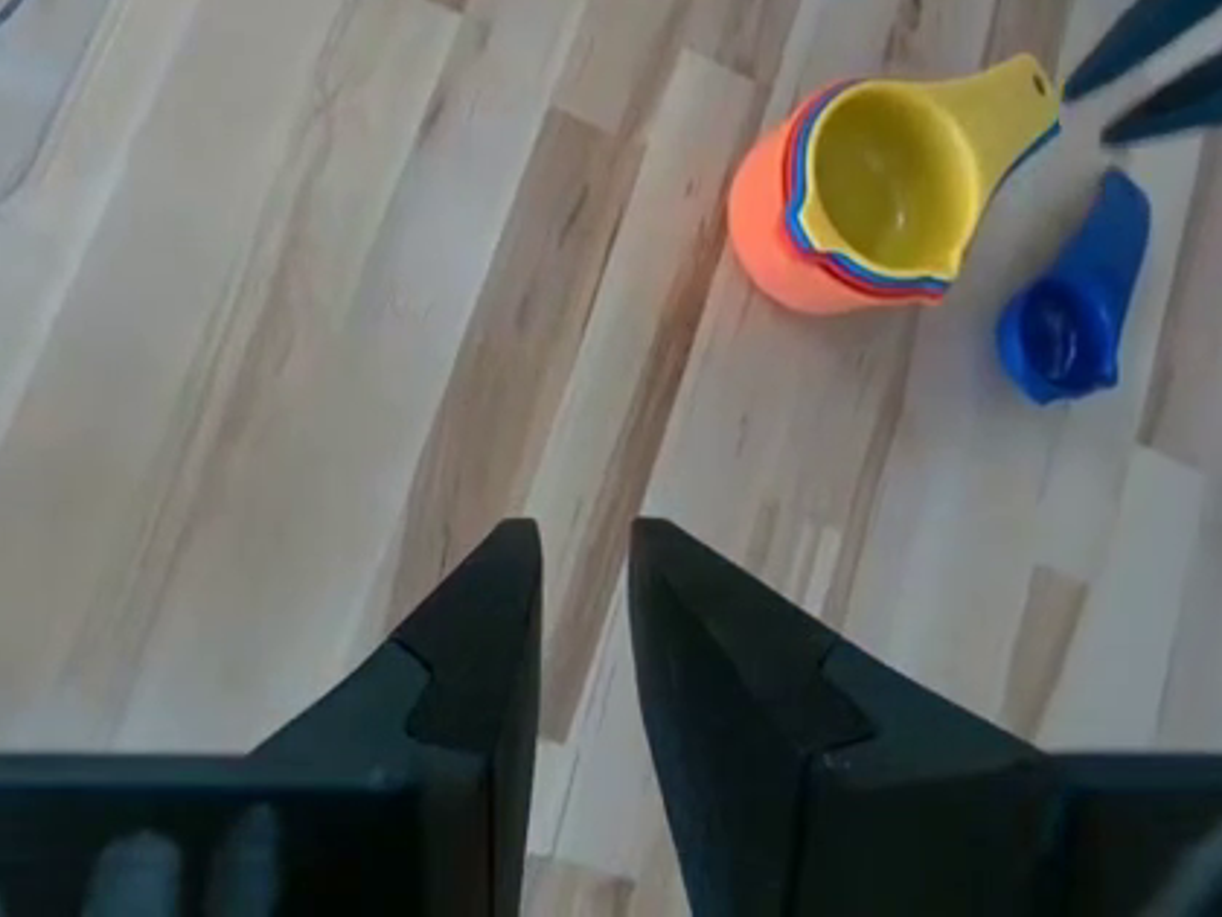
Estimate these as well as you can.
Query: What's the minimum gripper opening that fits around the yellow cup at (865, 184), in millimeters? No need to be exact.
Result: Approx. 101 mm.
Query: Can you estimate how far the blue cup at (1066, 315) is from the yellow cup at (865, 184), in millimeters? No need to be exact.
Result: Approx. 130 mm.
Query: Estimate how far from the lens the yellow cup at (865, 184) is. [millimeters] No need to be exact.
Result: Approx. 362 mm.
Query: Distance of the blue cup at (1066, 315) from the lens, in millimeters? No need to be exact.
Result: Approx. 414 mm.
